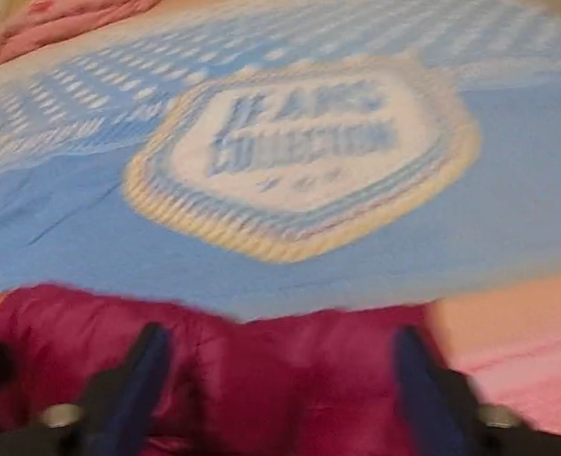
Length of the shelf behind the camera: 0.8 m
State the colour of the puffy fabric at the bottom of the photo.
The puffy fabric is maroon.
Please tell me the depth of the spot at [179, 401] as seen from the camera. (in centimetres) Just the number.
13.3
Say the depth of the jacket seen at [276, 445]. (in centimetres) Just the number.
13.7
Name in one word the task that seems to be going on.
Folding
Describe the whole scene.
A puffy maroon item, probably a jacket, lies near two dark gripper fingers at the bottom of the view. Beyond it is a blue printed fabric with a pale badge that reads "Jeans Collection". Pink fabric shows at the top left and the lower right, and the photo is somewhat blurry.
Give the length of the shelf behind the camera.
The shelf behind the camera is 0.8 m long.
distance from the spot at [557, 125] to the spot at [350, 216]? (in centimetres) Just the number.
24.9
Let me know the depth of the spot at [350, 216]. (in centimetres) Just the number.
31.1
